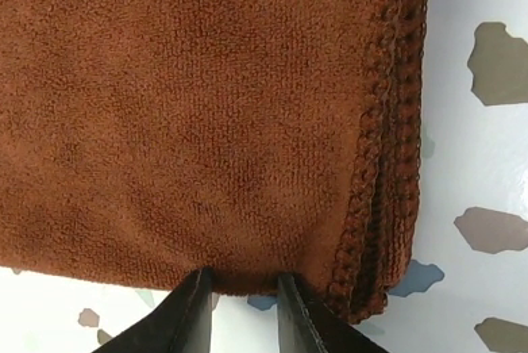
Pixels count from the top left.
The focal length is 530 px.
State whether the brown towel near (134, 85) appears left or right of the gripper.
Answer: left
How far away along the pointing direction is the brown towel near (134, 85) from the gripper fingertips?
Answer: 3.1 centimeters
